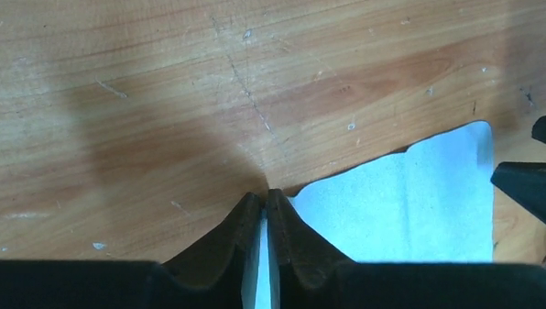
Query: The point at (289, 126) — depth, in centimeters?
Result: 14.9 cm
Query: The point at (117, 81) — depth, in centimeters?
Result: 12.1 cm
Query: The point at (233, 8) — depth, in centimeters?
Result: 12.7 cm
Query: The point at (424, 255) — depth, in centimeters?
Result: 20.1 cm
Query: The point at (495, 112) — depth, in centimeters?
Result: 18.7 cm
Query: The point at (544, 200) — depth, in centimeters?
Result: 16.2 cm
